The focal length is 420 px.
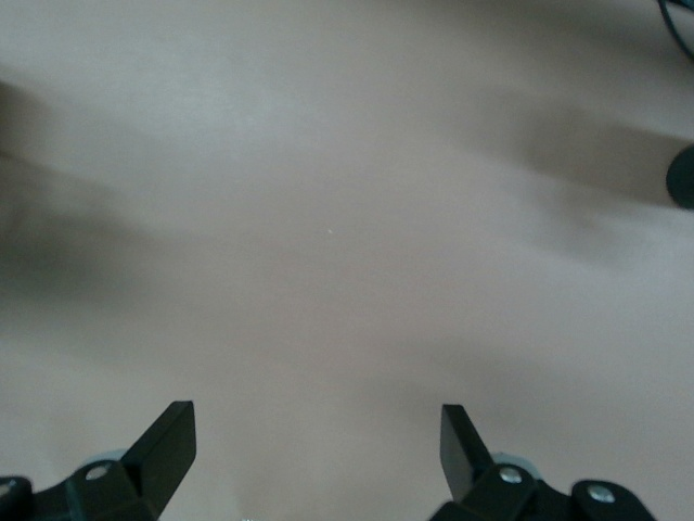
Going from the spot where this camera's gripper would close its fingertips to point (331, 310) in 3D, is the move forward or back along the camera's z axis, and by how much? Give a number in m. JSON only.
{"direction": "forward", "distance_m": 0.465}

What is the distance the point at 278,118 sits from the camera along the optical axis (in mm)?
588

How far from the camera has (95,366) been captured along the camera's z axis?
0.645m

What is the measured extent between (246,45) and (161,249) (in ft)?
1.031

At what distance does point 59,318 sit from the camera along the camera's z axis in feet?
2.080

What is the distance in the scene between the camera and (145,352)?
25.22 inches

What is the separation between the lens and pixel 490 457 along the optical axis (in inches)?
4.67

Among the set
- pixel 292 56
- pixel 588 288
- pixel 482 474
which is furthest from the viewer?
pixel 588 288

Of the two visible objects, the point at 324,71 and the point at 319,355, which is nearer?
the point at 324,71

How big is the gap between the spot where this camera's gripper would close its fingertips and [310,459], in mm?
564

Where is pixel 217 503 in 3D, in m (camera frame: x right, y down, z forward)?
(-0.215, 0.392, 0.677)

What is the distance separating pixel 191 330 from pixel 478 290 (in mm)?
436

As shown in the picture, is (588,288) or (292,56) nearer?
(292,56)

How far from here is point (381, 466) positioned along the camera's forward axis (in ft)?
2.180

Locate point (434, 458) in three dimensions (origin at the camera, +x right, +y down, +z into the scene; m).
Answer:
(0.134, 0.311, 0.662)

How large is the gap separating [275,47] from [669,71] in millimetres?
544

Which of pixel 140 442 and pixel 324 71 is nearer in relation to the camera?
pixel 140 442

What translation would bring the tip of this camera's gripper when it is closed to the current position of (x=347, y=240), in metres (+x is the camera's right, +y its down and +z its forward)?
(0.008, -0.091, 0.449)

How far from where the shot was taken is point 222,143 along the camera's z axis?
0.594m

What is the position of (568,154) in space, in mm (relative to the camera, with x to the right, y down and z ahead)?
(311, -153, 591)

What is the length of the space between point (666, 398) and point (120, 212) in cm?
87.3

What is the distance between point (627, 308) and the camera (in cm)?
62.3

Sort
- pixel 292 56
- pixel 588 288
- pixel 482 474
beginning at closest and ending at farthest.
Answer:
pixel 482 474
pixel 292 56
pixel 588 288

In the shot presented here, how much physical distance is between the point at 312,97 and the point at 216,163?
0.166m

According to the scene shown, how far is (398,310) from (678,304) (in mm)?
419

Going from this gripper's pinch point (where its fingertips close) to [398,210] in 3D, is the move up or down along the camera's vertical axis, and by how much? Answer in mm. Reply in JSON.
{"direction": "up", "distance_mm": 135}

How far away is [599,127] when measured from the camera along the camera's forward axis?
586 millimetres
